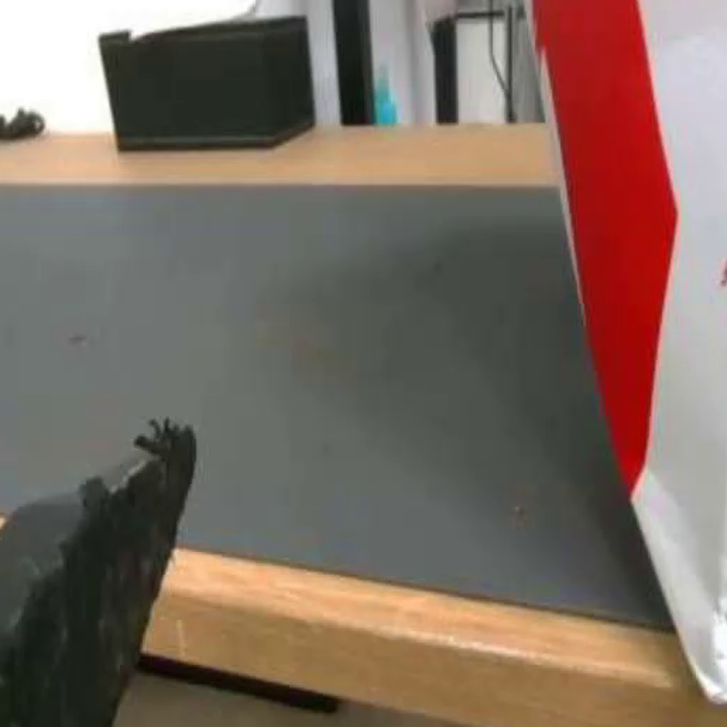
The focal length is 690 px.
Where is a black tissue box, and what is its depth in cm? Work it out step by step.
Position in the image: (215, 85)
Endpoints: (109, 96), (310, 78)
Size in pixels = √((310 − 109)² + (96 − 78)²) = 202 px
True size ≈ 22.9 cm
Distance from the camera = focal length × true size / size in pixels = 690 × 22.9 / 202 = 78.2 cm
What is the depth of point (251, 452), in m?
0.292
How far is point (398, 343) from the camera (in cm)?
35.8
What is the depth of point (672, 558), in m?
0.214
